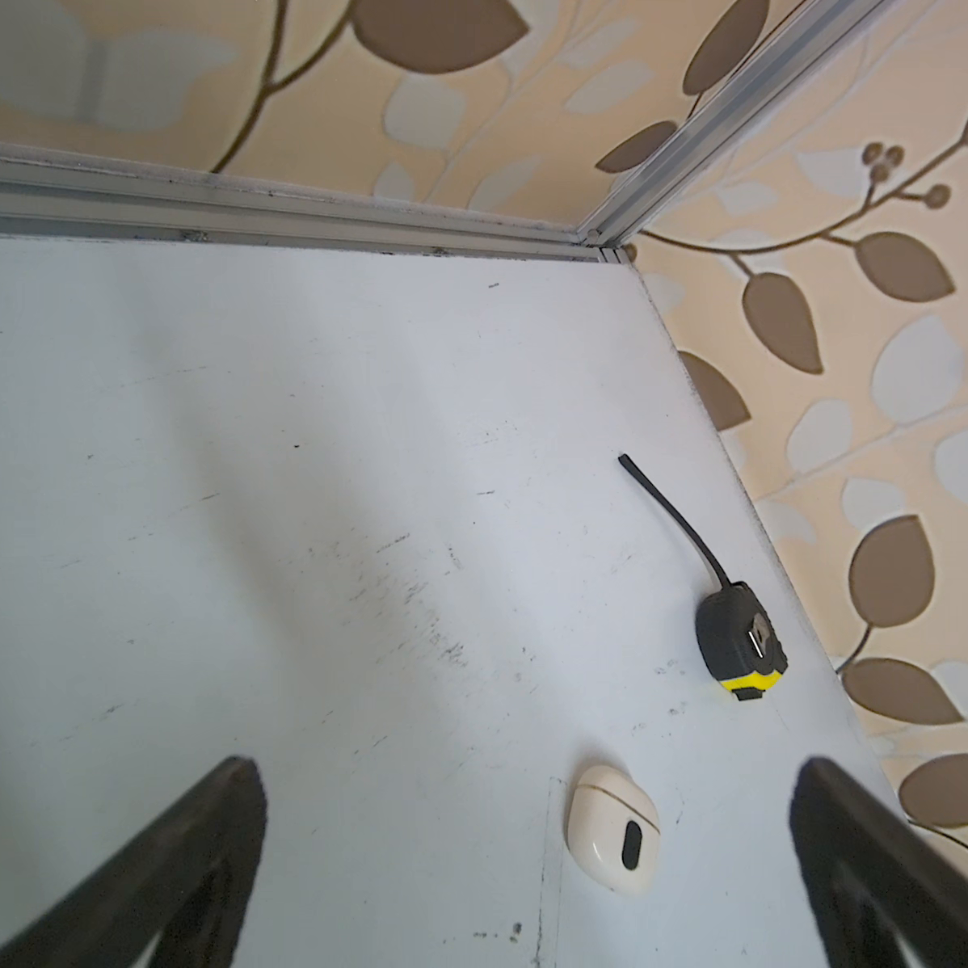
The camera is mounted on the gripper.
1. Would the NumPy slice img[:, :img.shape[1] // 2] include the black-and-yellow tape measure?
No.
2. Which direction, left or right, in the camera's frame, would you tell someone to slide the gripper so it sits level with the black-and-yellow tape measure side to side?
Right.
